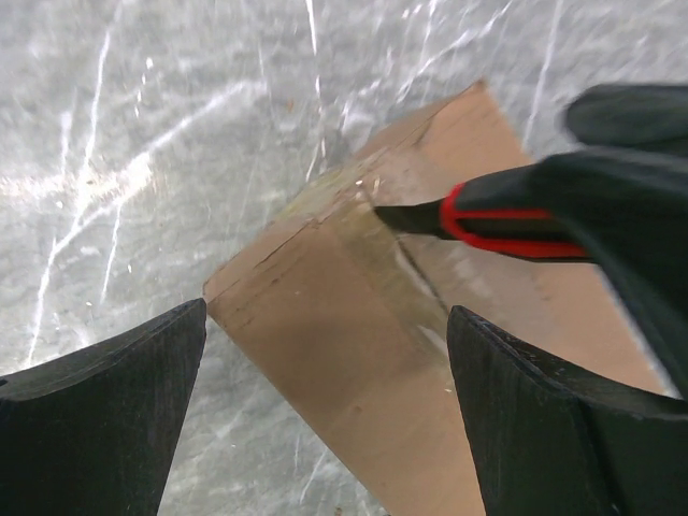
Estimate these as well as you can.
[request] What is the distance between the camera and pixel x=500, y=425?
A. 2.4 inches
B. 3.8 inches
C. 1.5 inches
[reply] B
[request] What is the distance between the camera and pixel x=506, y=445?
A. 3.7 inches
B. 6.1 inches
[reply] A
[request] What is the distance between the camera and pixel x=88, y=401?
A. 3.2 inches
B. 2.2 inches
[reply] A
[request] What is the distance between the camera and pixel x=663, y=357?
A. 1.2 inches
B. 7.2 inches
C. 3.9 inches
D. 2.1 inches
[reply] C
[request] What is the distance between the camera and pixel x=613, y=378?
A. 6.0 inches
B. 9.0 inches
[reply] B
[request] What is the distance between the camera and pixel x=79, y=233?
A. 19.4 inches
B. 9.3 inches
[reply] B
